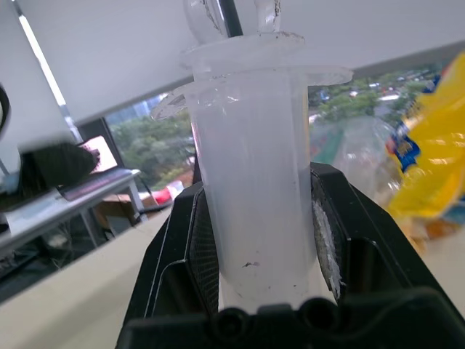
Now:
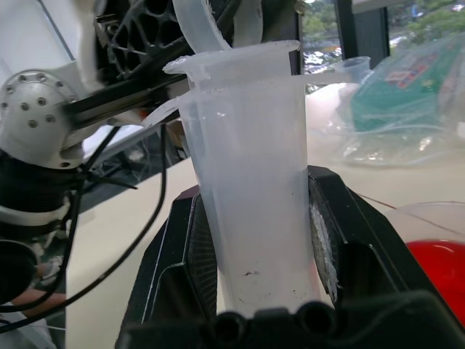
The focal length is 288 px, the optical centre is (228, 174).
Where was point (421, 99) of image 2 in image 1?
hidden
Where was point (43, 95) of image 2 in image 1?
out of view
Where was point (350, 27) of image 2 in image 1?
hidden
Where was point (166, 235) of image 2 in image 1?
on the gripper
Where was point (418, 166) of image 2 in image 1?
hidden
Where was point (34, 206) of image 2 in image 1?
out of view
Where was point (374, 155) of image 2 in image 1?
hidden
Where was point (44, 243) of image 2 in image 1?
out of view
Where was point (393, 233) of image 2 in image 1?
on the gripper
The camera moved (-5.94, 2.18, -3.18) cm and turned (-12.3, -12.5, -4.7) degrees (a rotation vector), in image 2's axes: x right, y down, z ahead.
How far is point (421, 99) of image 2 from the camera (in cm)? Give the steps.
Same point in image 1: hidden, so can't triangulate
Depth by eye ≈ 41.0 cm
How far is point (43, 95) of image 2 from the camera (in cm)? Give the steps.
Same point in image 1: out of view, so can't triangulate
Depth by eye ≈ 17.6 cm
